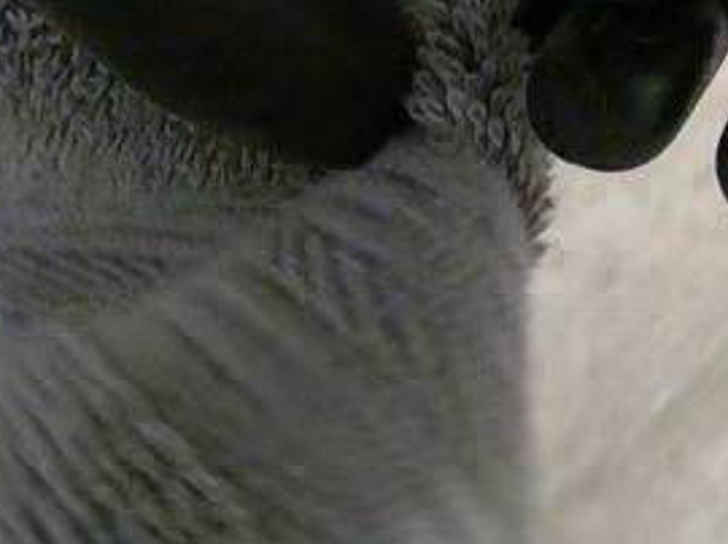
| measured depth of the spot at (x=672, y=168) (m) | 0.616 |
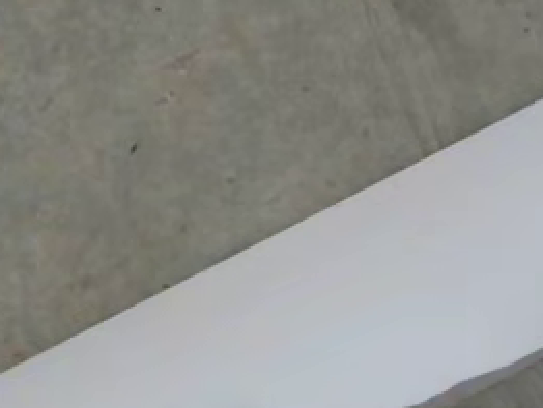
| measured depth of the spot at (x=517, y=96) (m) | 0.642 |
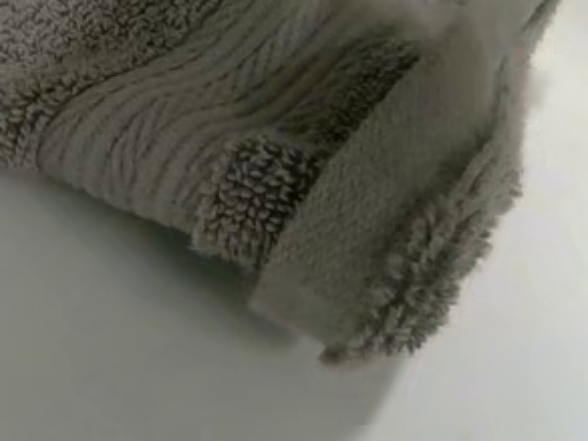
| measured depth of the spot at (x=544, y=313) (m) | 0.305 |
